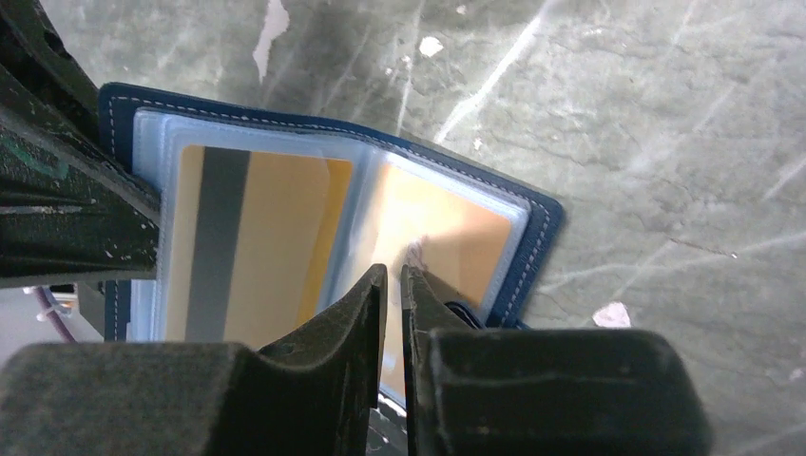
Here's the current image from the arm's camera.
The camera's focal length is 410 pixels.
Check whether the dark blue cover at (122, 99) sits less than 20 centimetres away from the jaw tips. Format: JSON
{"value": true}
